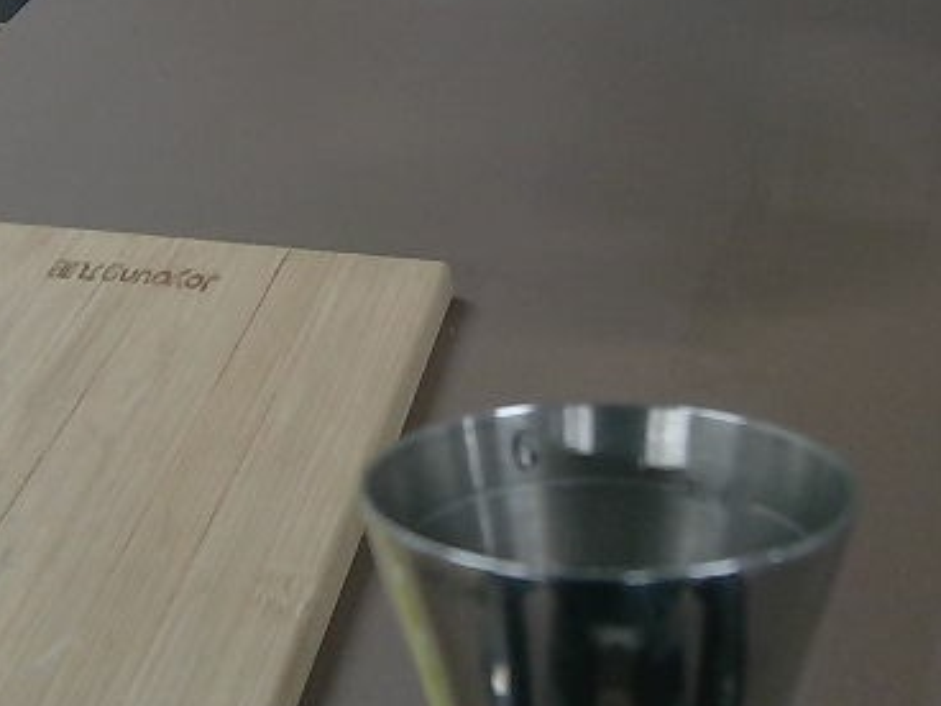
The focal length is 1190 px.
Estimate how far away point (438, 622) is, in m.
0.111
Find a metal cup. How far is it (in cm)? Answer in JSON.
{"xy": [607, 576], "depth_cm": 10.1}
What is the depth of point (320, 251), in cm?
48.0
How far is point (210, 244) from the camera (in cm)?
46.3
